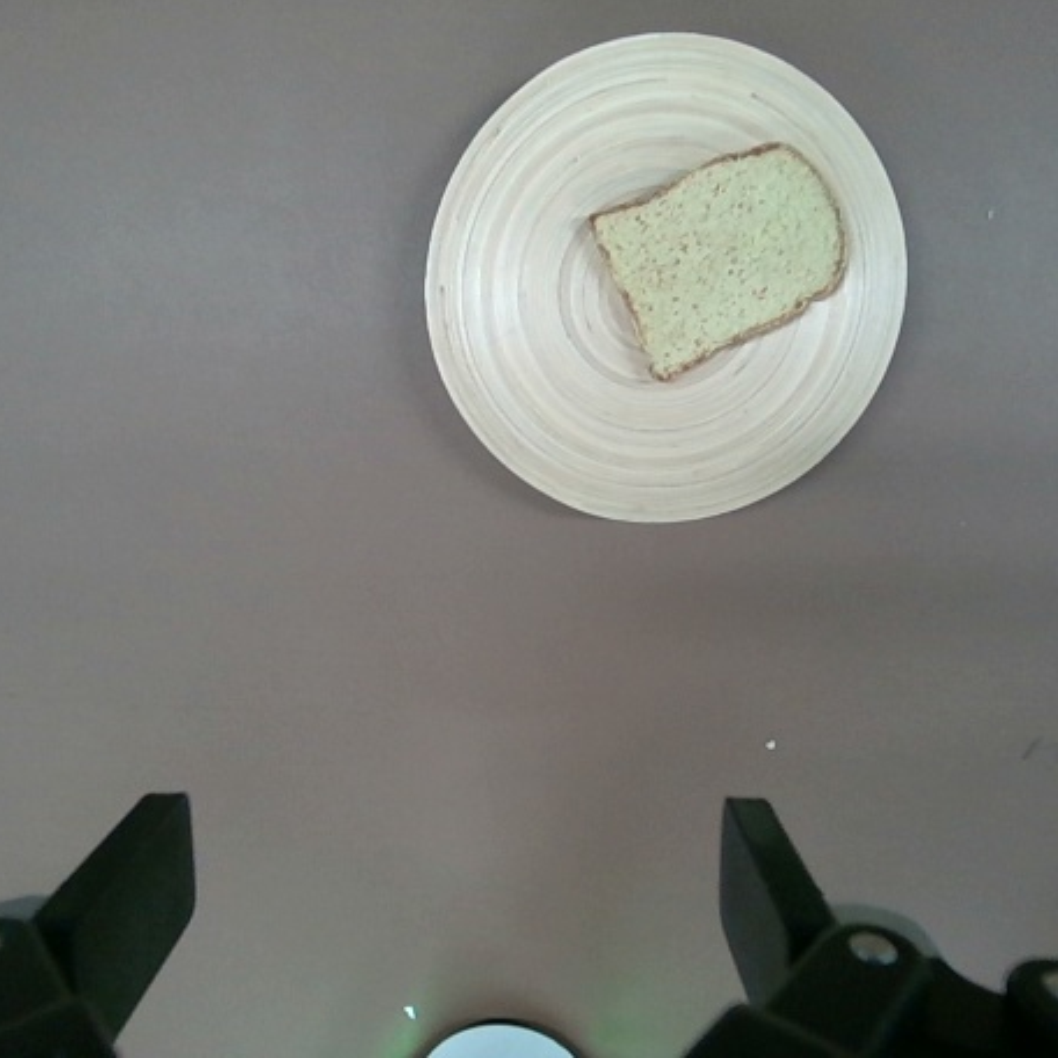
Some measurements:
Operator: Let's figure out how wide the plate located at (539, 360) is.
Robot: 30 cm
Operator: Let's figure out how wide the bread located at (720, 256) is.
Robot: 14 cm
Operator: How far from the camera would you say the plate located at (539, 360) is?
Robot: I'd estimate 61 cm.
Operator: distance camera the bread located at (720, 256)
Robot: I'd say 57 cm.
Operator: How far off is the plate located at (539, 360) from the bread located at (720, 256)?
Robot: Somewhere around 13 cm.
